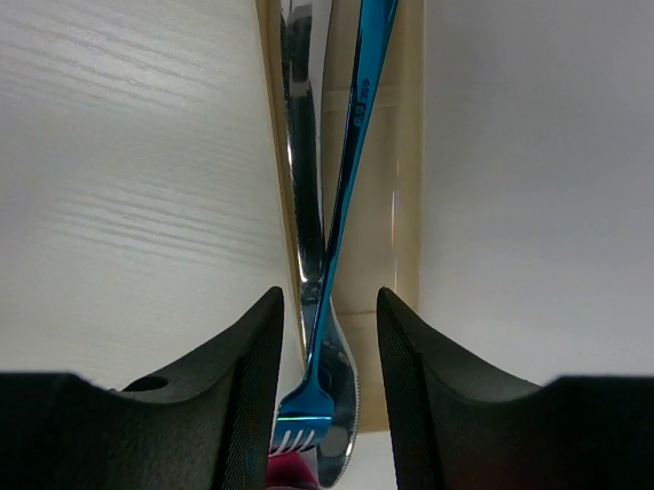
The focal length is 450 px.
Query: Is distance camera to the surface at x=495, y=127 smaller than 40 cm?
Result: yes
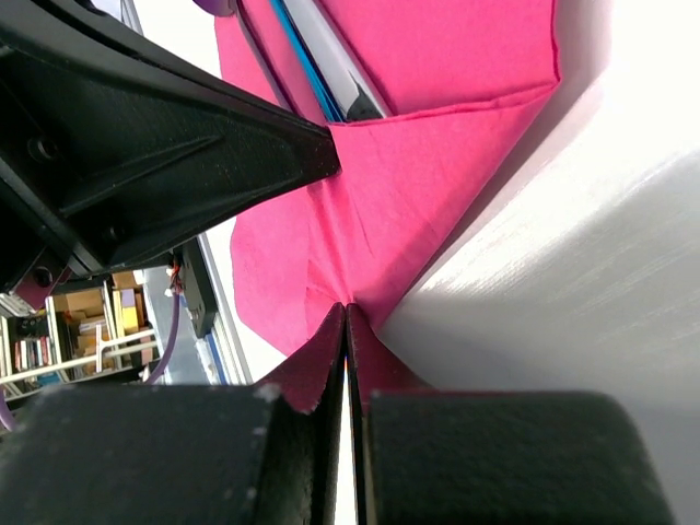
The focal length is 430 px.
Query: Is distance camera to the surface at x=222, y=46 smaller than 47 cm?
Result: yes
